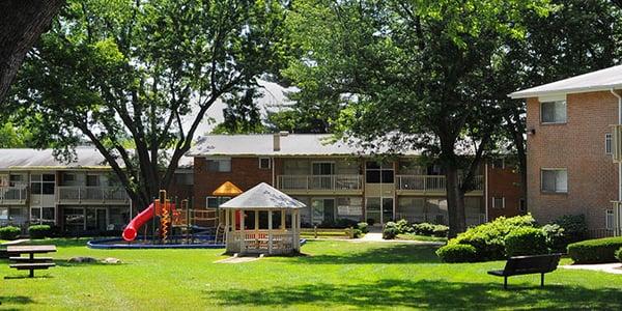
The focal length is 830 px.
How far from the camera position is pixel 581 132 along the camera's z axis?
3170 cm

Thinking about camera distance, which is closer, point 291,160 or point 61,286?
point 61,286

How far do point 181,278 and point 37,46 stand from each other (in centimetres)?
1124

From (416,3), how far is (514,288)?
602cm

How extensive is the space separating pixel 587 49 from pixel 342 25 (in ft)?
39.2

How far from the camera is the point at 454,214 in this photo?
4019 cm

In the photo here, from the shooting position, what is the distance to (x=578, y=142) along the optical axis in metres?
31.8

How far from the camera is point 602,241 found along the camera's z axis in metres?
22.9

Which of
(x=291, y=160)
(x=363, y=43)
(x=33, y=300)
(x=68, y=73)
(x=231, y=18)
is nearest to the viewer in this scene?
(x=33, y=300)

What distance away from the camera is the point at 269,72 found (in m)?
48.7

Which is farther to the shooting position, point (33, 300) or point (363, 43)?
point (363, 43)

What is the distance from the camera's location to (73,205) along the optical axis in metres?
61.4

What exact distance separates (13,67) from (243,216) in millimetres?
26893

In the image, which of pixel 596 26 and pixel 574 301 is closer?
pixel 574 301

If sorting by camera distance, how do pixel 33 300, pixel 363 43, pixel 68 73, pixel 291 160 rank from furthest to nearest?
pixel 291 160 > pixel 363 43 > pixel 68 73 > pixel 33 300

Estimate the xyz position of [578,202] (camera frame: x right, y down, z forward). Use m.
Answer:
(10.22, 1.80, 31.64)

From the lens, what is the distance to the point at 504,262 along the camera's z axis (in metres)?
23.4

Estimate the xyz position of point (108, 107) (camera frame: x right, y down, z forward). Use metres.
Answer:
(-11.55, -2.75, 47.31)

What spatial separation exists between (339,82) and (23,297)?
2422 cm

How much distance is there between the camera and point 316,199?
57625 millimetres

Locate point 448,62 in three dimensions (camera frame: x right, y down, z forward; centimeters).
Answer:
(605, -409, 3656)

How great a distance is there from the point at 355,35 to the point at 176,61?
47.3 ft

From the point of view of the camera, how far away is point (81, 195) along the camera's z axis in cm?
6062
